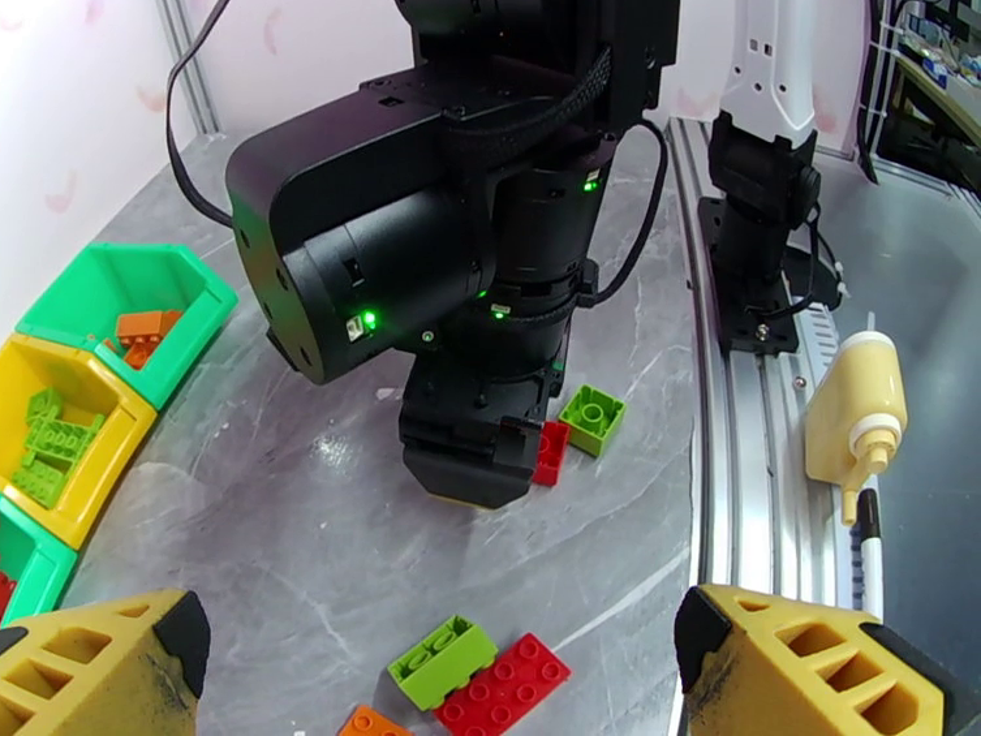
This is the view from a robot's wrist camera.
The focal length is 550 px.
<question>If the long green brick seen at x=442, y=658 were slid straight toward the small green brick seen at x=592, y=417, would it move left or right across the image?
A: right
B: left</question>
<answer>A</answer>
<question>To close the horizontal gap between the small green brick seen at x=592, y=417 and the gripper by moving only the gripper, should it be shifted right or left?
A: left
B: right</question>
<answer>B</answer>
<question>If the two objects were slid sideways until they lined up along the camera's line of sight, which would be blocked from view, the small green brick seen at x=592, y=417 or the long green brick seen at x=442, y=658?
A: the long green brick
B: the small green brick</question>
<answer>B</answer>
